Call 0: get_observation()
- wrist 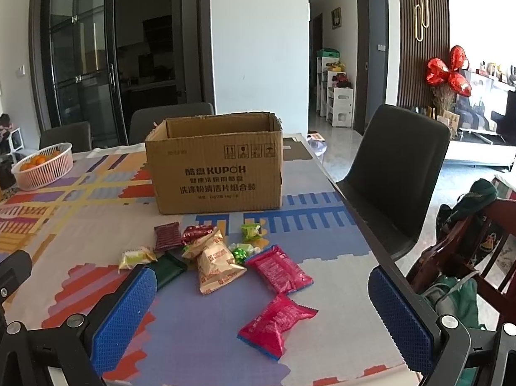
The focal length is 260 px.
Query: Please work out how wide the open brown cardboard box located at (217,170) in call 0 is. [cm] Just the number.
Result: 23.2
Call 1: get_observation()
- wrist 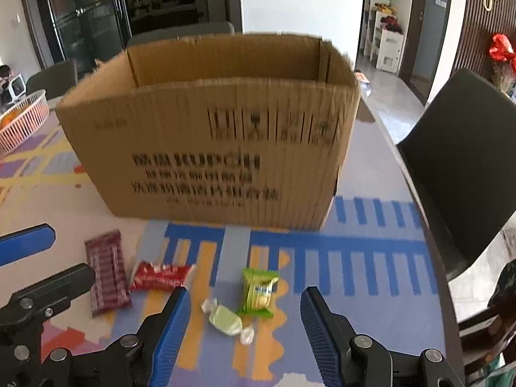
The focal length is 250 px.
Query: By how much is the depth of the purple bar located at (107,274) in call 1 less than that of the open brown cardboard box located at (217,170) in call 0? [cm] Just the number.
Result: 21.0
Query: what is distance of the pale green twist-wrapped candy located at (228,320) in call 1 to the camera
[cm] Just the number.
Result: 18.9
